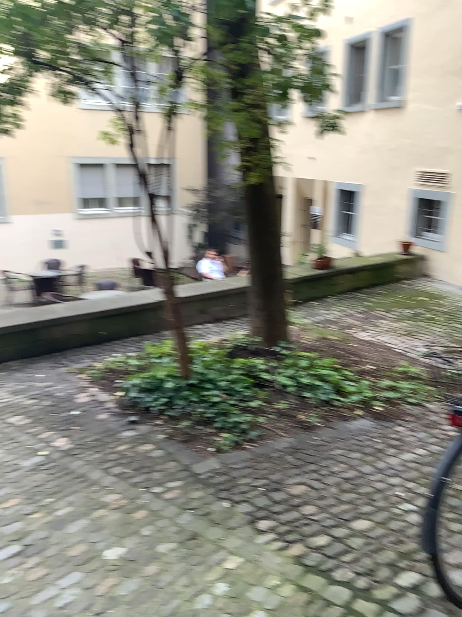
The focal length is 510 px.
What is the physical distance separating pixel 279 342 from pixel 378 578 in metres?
2.77

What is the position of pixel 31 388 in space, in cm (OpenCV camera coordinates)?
(-168, 73, 434)

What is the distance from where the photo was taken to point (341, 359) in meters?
4.52

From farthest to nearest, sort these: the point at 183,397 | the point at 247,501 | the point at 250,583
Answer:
the point at 183,397 → the point at 247,501 → the point at 250,583

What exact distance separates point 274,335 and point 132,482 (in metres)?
2.20

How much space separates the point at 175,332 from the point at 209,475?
1291 millimetres

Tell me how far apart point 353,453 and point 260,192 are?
2.01m

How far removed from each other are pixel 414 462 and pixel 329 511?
2.55ft

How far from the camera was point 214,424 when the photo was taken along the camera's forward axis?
3.49 m

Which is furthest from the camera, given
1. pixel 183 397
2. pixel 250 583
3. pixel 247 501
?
pixel 183 397

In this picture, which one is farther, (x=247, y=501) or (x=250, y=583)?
(x=247, y=501)

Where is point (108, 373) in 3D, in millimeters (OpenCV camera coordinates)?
(-1089, 642, 4594)

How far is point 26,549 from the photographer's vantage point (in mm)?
2275

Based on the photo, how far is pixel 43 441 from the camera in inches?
132

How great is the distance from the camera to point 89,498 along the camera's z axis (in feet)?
8.73

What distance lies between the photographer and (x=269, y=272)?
14.5 feet

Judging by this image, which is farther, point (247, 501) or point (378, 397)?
point (378, 397)

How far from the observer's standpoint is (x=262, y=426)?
11.3 ft

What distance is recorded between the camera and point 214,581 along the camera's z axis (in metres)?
2.05

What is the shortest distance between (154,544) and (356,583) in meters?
0.87

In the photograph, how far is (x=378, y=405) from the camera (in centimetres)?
381

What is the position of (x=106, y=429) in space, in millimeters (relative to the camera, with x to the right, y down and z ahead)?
(-842, 862, 3484)
